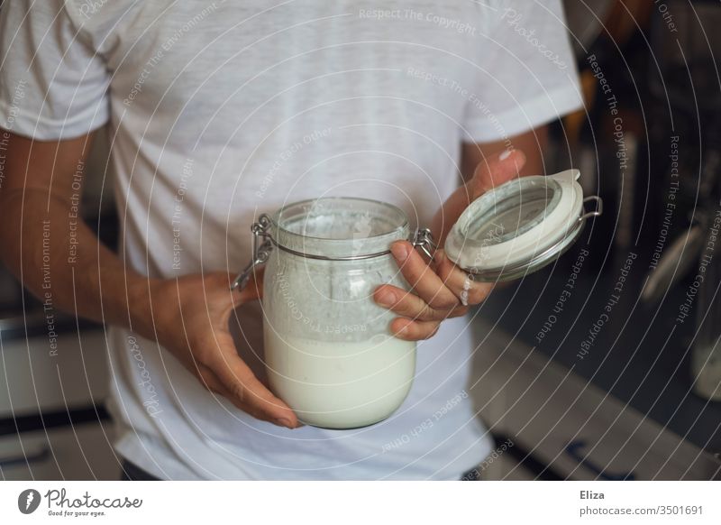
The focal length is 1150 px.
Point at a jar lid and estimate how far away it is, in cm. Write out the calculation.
Pixel: (520, 225)
Endpoints: (451, 260), (596, 197)
Size in the image = √((596 - 451)² + (260 - 197)²) = 158 px
Real size ≈ 11.0 cm
Distance = focal length × real size / size in the image = 1150 × 11.0 / 158 = 80.1 cm
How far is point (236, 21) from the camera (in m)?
0.904
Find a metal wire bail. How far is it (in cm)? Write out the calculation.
Pixel: (270, 244)
Endpoints: (254, 253), (434, 244)
Size in the image = √((434 - 254)² + (253 - 244)²) = 180 px
Real size ≈ 13.1 cm
Distance = focal length × real size / size in the image = 1150 × 13.1 / 180 = 83.7 cm
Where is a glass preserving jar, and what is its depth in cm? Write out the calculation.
Pixel: (357, 259)
Endpoints: (265, 351), (576, 183)
Size in the image = √((576 - 265)² + (351 - 183)²) = 353 px
Real size ≈ 24.9 cm
Distance = focal length × real size / size in the image = 1150 × 24.9 / 353 = 81.1 cm
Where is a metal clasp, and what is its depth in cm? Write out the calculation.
Pixel: (257, 251)
Endpoints: (241, 290), (269, 216)
Size in the image = √((269 - 241)² + (290 - 216)²) = 79 px
Real size ≈ 5.7 cm
Distance = focal length × real size / size in the image = 1150 × 5.7 / 79 = 83.0 cm
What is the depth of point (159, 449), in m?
0.978
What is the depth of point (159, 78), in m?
0.903
